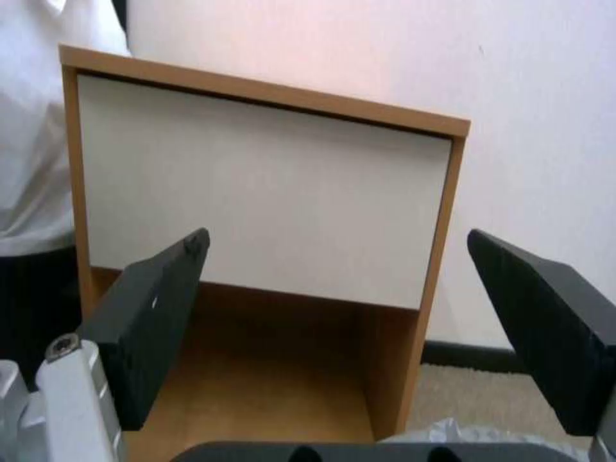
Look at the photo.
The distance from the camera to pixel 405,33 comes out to 58.0 cm.
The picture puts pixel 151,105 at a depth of 29.3 cm.
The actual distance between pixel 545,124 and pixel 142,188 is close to 69.9 cm.
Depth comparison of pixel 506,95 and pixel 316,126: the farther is pixel 506,95.
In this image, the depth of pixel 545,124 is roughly 60.5 cm.
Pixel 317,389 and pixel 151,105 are 43.1 cm apart.
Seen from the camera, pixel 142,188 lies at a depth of 31.7 cm.
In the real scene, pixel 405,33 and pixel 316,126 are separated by 38.2 cm, point to point.
